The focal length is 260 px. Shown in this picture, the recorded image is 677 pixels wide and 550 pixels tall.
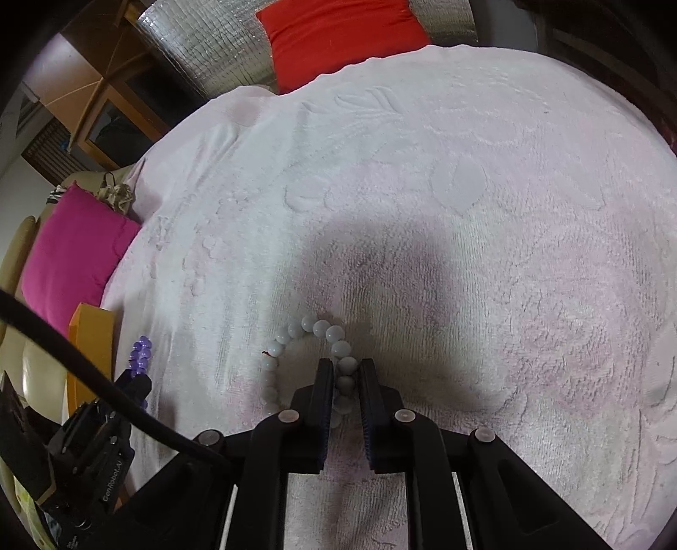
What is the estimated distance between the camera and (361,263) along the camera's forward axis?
0.148 meters

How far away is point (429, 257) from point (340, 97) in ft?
0.946

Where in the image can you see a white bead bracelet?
[321,355]

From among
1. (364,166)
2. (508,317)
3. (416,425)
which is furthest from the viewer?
(364,166)

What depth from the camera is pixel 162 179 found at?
1.485 feet

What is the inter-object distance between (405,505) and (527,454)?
0.060 meters

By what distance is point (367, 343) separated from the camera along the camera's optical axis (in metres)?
0.130

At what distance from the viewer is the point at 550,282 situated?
0.104 meters

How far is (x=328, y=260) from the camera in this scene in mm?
158

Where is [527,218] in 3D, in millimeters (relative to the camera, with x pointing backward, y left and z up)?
(-121, -110, 47)

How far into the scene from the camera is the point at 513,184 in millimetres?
131

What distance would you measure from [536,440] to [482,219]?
121mm

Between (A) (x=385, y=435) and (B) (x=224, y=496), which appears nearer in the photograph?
(B) (x=224, y=496)

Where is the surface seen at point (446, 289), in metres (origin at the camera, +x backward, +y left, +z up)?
(-0.126, -0.053, 0.004)

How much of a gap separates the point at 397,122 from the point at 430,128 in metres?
0.035

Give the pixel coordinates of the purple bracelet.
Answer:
(141, 351)

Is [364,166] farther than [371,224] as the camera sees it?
Yes

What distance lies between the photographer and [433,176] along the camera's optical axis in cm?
15.4

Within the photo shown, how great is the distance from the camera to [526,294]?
10.8 centimetres
